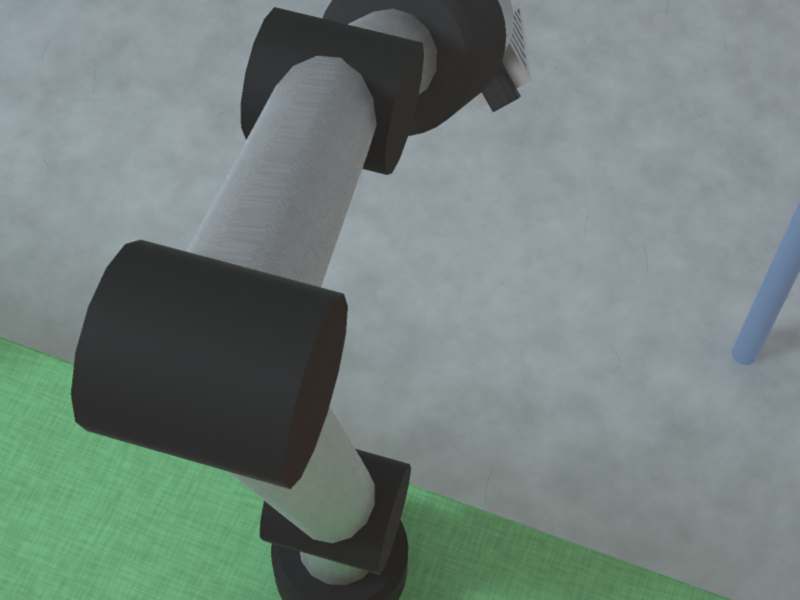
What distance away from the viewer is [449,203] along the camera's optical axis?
166.4 centimetres

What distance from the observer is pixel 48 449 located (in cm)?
77.9

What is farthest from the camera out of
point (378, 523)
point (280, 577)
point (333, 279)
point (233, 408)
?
point (333, 279)

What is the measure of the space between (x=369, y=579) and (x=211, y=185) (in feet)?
3.349

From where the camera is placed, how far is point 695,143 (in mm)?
1711

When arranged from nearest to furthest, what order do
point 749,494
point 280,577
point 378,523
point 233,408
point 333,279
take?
point 233,408, point 378,523, point 280,577, point 749,494, point 333,279

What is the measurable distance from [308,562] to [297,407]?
35.9 centimetres

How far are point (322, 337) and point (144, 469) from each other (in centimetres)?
43.7

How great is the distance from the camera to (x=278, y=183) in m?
0.430

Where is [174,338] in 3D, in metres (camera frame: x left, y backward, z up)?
(0.055, -0.353, -0.009)

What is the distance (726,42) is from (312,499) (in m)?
1.404

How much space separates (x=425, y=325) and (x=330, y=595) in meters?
0.890

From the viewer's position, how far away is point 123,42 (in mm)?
1775

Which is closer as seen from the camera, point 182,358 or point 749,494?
point 182,358

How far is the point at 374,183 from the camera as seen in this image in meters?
1.677

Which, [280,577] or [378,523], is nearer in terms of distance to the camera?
[378,523]

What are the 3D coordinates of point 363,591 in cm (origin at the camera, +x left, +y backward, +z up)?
(1.8, -70.6, -14.2)

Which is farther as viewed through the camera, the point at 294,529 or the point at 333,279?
the point at 333,279

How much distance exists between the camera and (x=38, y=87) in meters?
1.740

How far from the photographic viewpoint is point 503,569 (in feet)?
2.457

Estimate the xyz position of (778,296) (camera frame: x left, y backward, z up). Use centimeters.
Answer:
(-37.5, -143.6, 0.3)

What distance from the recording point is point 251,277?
367 millimetres

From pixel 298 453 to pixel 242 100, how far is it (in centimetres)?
20.1
